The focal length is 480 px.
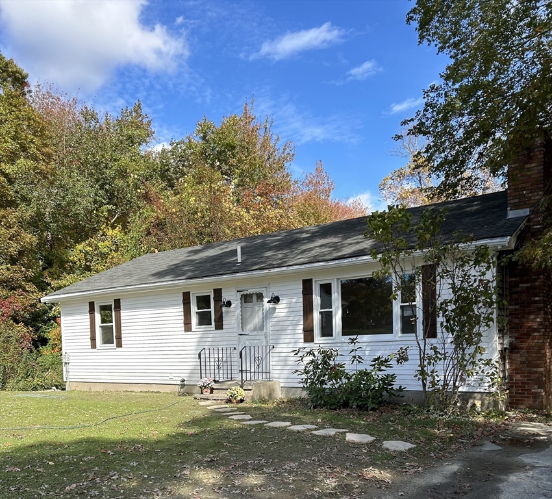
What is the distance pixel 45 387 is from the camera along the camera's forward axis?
1606 centimetres

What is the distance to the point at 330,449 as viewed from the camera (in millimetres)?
5973

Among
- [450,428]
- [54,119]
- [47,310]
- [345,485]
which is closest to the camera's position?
[345,485]

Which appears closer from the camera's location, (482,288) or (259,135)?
(482,288)

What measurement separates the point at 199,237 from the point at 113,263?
14.2ft

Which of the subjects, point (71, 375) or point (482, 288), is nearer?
point (482, 288)

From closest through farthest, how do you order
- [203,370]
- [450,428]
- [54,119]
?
1. [450,428]
2. [203,370]
3. [54,119]

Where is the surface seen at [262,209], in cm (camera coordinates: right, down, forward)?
(-68, -203, 2450)

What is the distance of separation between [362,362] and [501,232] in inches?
143

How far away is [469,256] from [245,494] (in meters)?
4.79

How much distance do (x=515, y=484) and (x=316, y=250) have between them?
684cm

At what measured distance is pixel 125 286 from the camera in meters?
13.4

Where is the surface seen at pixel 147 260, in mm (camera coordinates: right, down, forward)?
(-4627, 385, 17281)

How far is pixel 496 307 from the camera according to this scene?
760 centimetres

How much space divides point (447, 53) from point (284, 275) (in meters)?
5.97

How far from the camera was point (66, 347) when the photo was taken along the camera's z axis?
1549 cm

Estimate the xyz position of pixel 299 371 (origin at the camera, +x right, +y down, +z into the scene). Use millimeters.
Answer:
(500, 2571, 10164)

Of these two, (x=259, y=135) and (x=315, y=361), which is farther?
(x=259, y=135)

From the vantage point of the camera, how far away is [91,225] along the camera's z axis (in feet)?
75.9

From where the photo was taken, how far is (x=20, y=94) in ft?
72.7

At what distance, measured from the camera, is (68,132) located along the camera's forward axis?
24938mm

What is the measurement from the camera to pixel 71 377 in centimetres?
1531

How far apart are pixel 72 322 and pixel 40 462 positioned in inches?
425
